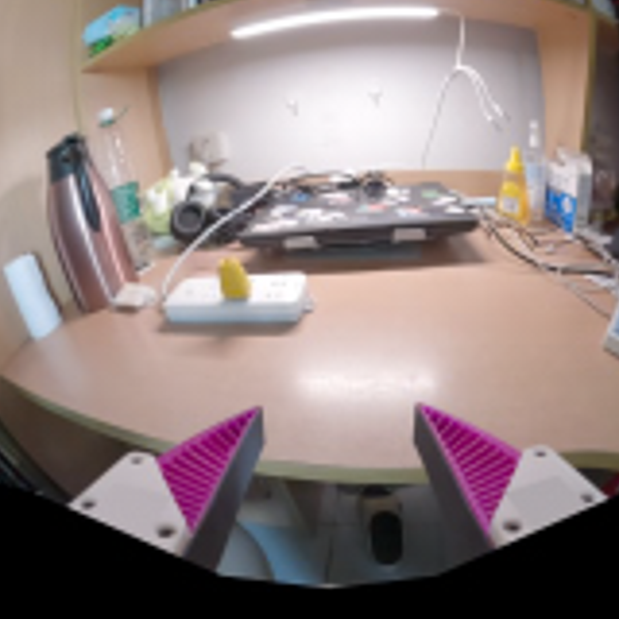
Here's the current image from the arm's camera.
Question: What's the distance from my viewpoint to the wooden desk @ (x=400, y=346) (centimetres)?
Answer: 33 centimetres.

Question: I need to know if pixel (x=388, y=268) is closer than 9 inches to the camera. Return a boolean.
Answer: False

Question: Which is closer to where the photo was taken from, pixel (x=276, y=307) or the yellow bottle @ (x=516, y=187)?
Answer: Pixel (x=276, y=307).

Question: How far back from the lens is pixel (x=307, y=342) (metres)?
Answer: 0.35 metres.

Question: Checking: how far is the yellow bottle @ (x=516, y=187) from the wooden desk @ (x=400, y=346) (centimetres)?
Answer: 42 centimetres.

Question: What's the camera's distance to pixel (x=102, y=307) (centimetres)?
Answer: 48 centimetres.

